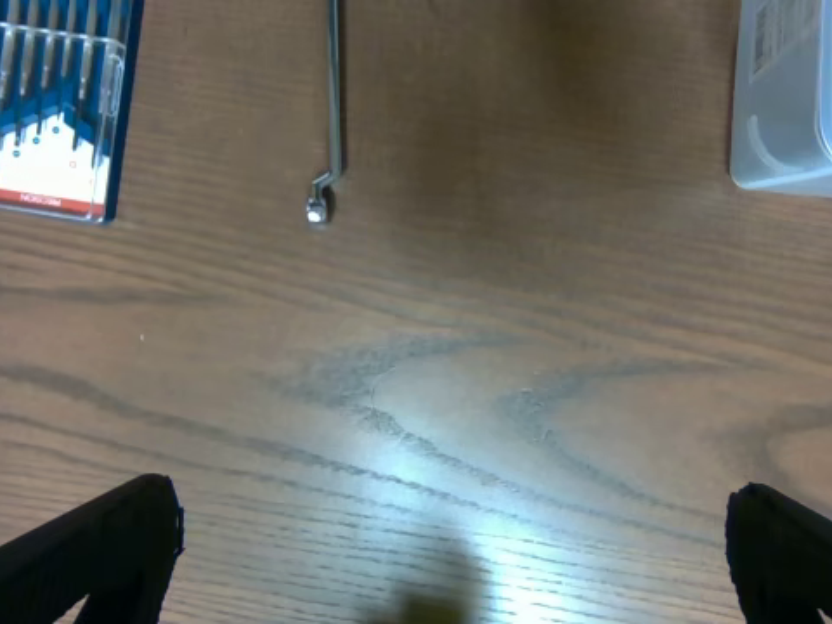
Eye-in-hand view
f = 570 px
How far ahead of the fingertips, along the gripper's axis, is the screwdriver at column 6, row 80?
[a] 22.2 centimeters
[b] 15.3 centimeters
[a]
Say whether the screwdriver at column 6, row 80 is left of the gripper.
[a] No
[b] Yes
[b]
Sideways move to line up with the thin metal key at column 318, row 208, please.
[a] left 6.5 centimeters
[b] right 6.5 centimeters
[a]
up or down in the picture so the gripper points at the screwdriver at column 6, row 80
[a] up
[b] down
[a]
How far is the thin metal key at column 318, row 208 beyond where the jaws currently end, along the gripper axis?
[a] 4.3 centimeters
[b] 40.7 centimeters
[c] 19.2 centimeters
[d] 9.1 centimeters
[c]
